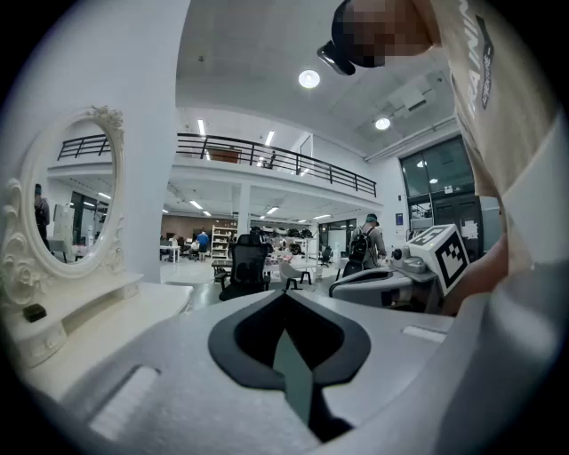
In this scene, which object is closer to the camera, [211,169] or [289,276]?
[289,276]

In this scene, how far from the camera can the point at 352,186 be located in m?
4.79

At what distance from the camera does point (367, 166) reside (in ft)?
18.04

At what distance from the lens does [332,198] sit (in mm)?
4334

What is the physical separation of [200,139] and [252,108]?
6.320ft

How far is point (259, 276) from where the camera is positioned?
1.83 meters

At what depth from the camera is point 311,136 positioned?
438.2cm

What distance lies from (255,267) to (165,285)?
1272 mm

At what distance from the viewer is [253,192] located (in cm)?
383.5

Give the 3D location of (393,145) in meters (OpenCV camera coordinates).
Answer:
(4.346, -3.169, 3.927)

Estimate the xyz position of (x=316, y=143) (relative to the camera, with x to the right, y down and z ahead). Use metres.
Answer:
(1.220, -3.068, 4.486)

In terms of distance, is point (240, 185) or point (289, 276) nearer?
point (289, 276)

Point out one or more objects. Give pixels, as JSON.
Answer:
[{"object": "table", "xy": [98, 315]}]

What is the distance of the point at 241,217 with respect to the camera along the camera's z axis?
3.23m

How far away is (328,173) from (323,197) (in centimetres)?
97.9

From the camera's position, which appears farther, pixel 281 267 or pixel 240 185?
pixel 240 185

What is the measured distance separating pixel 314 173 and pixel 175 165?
4.08 meters

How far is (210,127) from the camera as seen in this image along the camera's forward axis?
12.338 feet
